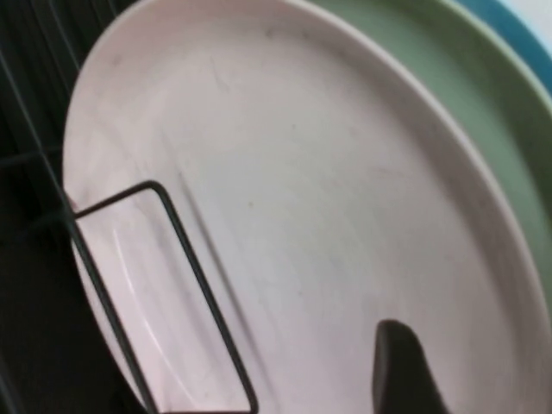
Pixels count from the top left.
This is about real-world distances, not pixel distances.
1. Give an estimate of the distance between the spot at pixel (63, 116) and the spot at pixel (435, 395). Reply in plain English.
Somewhere around 9 in.
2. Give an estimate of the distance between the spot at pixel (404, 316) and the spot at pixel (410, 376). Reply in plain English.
Somewhere around 3 in.
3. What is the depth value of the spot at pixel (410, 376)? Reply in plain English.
I'd say 3 in.
